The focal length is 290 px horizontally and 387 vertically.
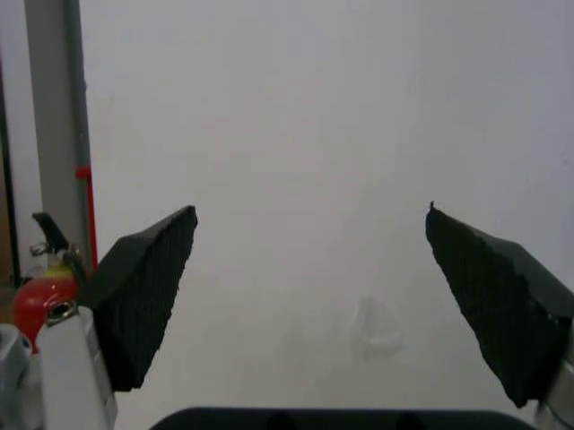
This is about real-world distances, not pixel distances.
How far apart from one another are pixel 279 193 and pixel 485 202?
0.864 ft

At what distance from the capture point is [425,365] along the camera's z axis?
1.280 feet

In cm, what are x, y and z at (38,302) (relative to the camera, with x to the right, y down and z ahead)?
(-41.0, 10.3, 47.8)

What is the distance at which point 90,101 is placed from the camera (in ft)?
1.489

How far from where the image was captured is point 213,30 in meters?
0.409

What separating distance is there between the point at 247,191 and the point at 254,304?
0.407 feet

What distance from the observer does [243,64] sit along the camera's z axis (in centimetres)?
40.4

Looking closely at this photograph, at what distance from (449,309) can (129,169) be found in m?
0.483

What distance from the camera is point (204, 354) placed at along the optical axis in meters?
0.447

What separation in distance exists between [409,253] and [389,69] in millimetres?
181

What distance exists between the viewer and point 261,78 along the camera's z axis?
401mm

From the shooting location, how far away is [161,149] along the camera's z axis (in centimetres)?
43.6

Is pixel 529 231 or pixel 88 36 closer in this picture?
pixel 529 231

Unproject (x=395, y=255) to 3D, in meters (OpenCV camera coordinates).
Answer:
(0.145, 0.037, 0.388)

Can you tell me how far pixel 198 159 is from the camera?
426mm

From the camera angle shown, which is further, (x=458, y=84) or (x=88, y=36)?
(x=88, y=36)

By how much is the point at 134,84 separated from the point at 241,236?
0.783ft

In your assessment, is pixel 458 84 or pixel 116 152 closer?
pixel 458 84

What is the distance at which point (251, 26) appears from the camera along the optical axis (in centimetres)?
39.9

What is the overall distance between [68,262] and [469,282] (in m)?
0.586

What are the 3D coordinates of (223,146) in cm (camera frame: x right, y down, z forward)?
(-8.9, -7.8, 41.8)
